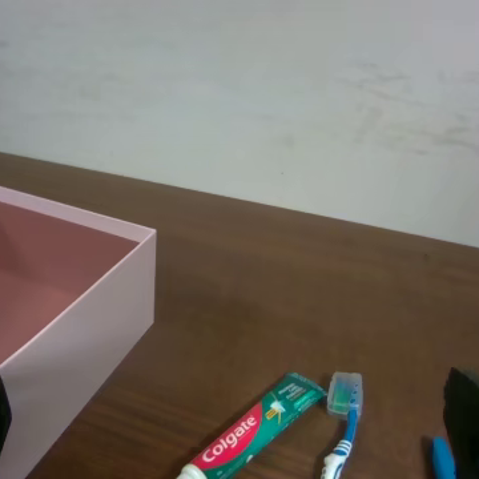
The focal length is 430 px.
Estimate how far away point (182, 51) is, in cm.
57.7
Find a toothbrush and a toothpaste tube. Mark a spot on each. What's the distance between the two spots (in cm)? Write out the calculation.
Toothbrush: at (345, 399), depth: about 30.7 cm
Toothpaste tube: at (289, 399), depth: about 30.1 cm
Gap across the image: about 4.1 cm
Depth gap = 30.7 - 30.1 = 0.6 cm
Distance = sqrt(gap across the image^2 + depth gap^2) = sqrt(4.1^2 + 0.6^2) = 4.1 cm
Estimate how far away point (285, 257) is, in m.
0.51
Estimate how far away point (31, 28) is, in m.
0.62
